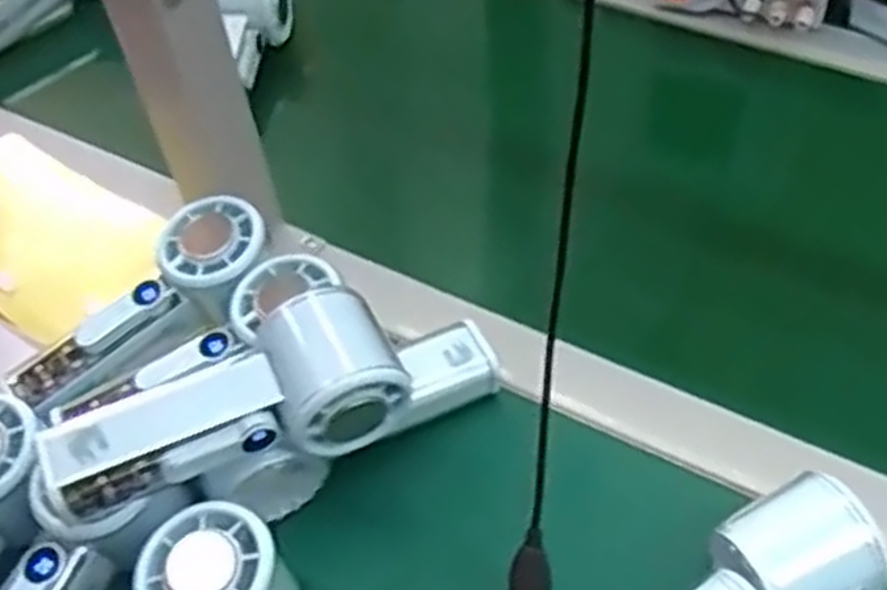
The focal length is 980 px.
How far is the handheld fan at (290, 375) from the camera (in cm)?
43.0
